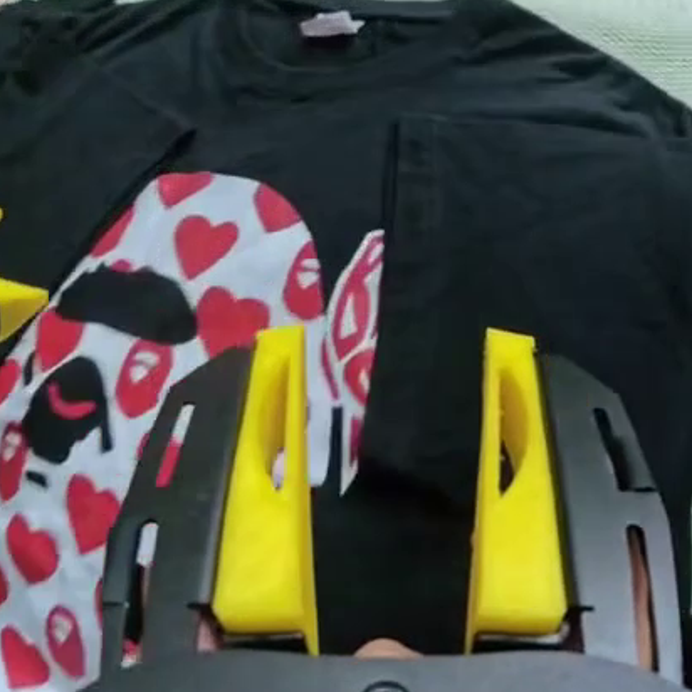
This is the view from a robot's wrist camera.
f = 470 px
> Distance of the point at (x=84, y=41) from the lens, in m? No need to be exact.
0.33 m
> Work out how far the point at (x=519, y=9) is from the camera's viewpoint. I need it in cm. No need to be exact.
28 cm
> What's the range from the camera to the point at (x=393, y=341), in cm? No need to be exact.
22 cm
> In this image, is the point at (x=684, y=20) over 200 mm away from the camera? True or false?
True
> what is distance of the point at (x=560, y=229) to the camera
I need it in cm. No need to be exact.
22 cm
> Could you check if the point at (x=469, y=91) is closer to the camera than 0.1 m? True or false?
False
